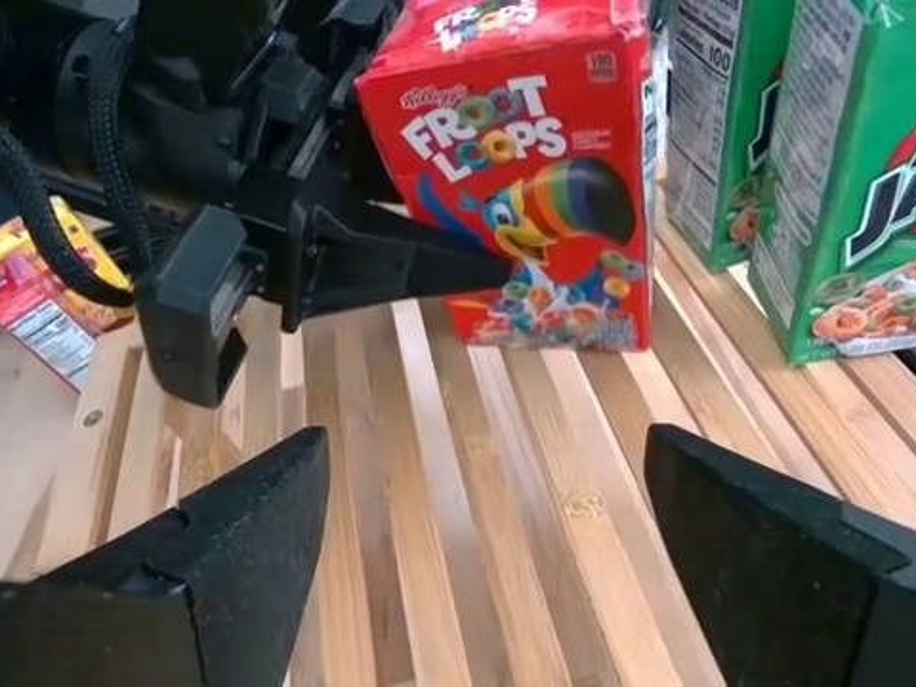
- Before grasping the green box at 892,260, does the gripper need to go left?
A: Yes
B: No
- B
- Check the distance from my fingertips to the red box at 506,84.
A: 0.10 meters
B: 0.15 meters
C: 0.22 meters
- A
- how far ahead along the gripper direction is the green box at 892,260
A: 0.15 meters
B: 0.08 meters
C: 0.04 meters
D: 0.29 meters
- B
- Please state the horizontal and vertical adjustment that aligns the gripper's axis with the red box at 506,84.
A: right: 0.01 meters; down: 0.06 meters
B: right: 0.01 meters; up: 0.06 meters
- B
